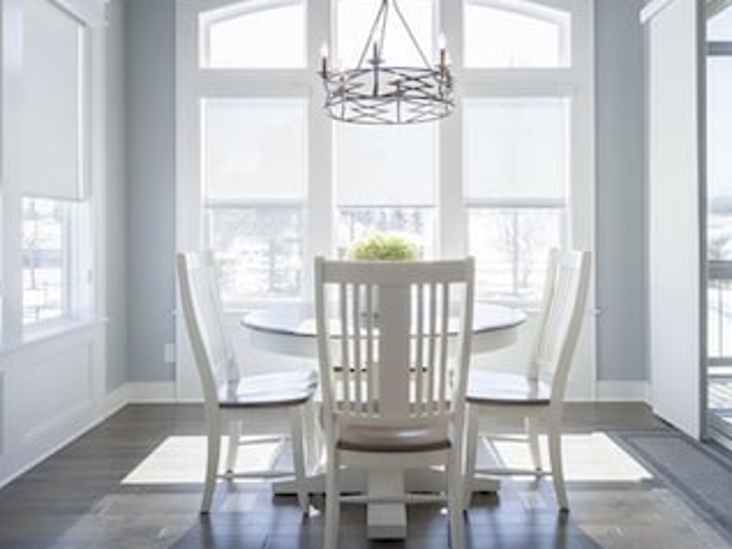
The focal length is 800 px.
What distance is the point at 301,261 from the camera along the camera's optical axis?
5257mm

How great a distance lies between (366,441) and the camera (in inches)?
107

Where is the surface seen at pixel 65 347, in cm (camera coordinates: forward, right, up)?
(433, -158, -37)

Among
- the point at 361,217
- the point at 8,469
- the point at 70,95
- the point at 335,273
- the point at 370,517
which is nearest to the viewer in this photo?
the point at 335,273

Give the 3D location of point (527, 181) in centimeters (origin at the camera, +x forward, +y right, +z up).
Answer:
(521, 106, 62)

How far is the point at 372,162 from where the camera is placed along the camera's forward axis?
206 inches

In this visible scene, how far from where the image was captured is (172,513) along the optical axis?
3.25 metres

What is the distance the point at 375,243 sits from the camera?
10.7 feet

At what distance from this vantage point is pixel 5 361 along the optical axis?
3.64m

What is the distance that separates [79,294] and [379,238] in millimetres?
2184

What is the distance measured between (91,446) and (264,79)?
2461mm

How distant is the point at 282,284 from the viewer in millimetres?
5297

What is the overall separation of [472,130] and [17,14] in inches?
109

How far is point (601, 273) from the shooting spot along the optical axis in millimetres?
5231

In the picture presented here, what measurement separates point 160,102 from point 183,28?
1.66ft

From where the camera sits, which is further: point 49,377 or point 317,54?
point 317,54

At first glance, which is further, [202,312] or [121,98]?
[121,98]

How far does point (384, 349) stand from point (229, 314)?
9.31 ft

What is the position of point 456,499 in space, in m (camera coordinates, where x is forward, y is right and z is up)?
(2.68, 0.29, -0.73)

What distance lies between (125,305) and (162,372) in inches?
19.5

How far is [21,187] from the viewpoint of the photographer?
381 cm

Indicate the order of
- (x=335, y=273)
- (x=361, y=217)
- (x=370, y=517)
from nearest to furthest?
1. (x=335, y=273)
2. (x=370, y=517)
3. (x=361, y=217)

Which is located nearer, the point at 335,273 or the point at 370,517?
the point at 335,273
